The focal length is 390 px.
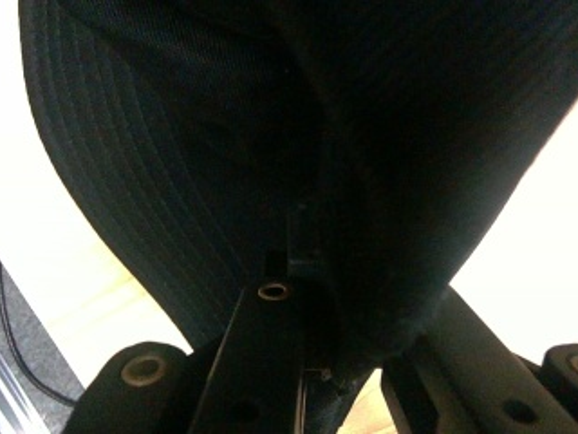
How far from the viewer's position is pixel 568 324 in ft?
0.720

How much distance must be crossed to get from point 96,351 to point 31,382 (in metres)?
0.823

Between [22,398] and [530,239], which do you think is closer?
[530,239]

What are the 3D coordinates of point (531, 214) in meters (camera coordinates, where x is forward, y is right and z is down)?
(0.212, 0.133, -0.001)

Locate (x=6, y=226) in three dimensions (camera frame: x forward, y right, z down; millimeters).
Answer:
(207, -150, 5)

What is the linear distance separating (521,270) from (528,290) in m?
0.012

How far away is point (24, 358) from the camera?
842 millimetres

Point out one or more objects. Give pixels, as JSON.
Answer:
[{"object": "dark ribbed hat fabric", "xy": [270, 154]}]

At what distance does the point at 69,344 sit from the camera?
21.3 centimetres

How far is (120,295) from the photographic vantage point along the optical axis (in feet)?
0.688

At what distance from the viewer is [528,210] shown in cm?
21.2

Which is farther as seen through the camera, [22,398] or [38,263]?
[22,398]

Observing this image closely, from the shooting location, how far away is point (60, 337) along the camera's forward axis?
0.213m

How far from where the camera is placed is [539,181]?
209 mm

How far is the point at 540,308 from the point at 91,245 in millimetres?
249

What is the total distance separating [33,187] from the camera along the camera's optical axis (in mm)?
205

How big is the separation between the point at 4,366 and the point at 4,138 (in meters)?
0.863
